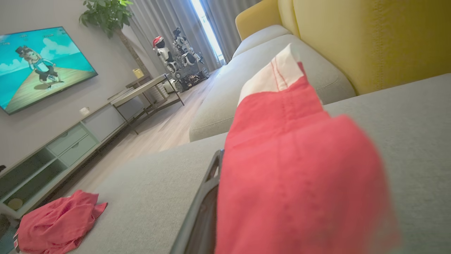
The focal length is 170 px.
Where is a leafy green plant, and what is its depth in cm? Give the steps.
Pixel: (107, 14)
Edges: (79, 19), (128, 19)
Size in the image = 128 − 79 = 49 px
Physical size ≈ 69.9 cm
Depth = focal length × physical size / size in the image = 170 × 69.9 / 49 = 242.5 cm
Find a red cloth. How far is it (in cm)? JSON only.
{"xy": [55, 226], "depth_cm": 32.0}
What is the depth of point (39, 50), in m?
1.918
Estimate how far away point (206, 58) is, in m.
3.577
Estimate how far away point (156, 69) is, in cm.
378.3
